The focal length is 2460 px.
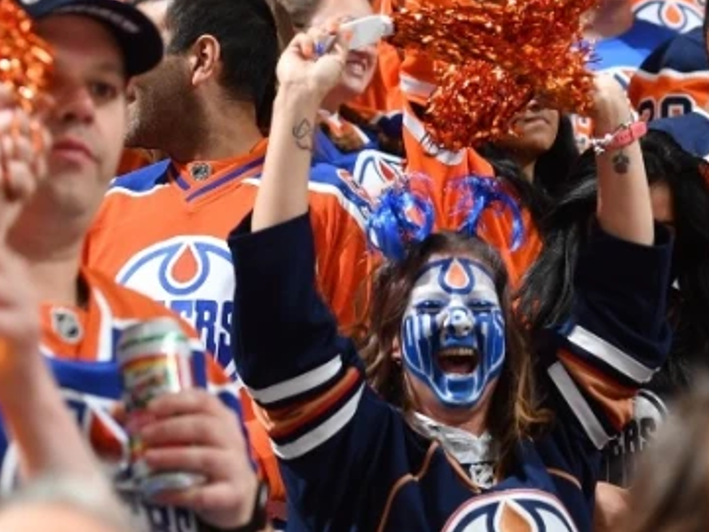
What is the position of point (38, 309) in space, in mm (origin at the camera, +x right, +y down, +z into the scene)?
(-355, 49, 2774)

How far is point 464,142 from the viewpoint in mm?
4918

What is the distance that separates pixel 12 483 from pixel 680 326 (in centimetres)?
256

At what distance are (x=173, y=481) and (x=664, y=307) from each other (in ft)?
6.51

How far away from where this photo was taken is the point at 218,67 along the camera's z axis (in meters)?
5.38

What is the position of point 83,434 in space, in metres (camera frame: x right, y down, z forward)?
(-0.32, 0.20, 2.93)

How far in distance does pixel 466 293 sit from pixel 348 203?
28.2 inches

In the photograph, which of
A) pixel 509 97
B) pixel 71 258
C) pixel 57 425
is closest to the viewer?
pixel 57 425

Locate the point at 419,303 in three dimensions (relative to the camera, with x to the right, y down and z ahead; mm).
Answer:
(118, 68, 4463)

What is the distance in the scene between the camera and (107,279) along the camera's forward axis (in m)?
3.28

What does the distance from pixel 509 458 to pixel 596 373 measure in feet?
0.92

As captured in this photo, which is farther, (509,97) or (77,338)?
(509,97)

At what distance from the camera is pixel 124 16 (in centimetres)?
322

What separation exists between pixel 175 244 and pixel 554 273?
0.76m

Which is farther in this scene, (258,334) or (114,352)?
(258,334)

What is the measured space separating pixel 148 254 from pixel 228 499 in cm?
203

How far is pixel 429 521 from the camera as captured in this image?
422cm

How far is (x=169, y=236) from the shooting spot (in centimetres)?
497

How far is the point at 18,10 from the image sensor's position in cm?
308

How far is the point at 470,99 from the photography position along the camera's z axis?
4865mm

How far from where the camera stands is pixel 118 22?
323cm

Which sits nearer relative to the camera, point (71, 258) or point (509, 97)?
point (71, 258)

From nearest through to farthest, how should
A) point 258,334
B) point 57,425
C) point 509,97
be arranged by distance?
point 57,425 < point 258,334 < point 509,97
